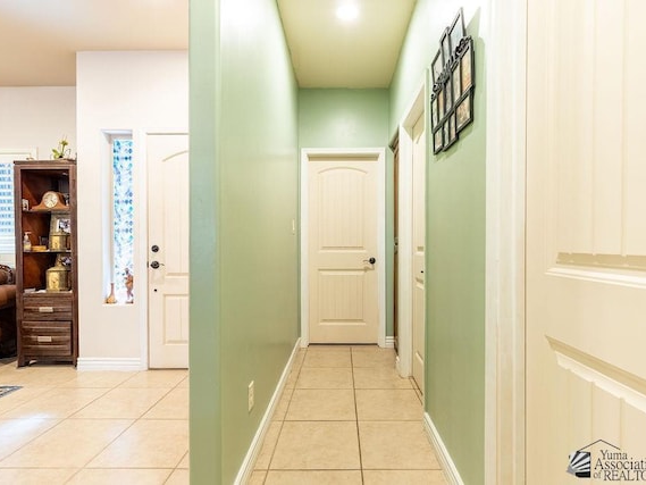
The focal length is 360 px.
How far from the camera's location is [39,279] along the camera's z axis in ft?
11.1

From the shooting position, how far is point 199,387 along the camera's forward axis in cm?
130

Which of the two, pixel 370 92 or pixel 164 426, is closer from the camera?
pixel 164 426

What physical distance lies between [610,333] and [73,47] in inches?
159

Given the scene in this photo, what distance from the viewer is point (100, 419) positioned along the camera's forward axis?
2.28 metres

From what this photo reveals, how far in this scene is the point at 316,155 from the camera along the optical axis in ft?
12.8

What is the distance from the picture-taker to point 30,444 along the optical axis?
1.99 metres

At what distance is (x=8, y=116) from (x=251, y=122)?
3.77 metres

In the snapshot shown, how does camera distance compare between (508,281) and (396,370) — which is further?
(396,370)

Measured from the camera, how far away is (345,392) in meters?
2.72

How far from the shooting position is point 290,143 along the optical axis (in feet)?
10.9

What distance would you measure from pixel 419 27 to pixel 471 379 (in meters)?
2.13

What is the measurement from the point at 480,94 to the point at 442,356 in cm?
121

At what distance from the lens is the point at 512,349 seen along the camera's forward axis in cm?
115

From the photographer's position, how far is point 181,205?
321cm

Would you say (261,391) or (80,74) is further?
(80,74)

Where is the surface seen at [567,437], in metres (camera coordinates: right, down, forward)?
(0.61, 0.49, 0.93)

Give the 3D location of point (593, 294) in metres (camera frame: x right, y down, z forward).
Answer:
(0.60, 0.12, 0.83)

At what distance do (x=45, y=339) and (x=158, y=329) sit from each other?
1.05 meters

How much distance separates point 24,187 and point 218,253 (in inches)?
123

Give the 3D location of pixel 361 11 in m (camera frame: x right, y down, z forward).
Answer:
(0.28, -1.67, 2.63)

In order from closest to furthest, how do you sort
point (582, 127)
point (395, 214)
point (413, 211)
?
point (582, 127), point (413, 211), point (395, 214)

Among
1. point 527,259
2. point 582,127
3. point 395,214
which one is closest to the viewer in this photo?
point 582,127
